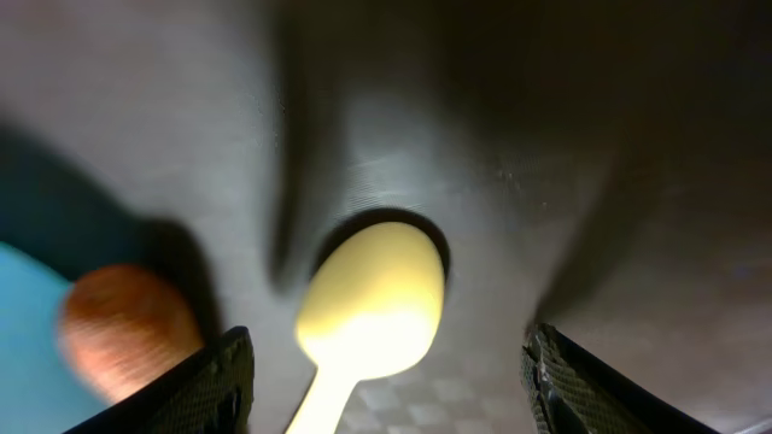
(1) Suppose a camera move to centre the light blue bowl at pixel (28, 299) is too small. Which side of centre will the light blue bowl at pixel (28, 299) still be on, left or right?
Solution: Left.
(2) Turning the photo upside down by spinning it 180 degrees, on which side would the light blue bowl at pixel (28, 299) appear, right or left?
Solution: Right.
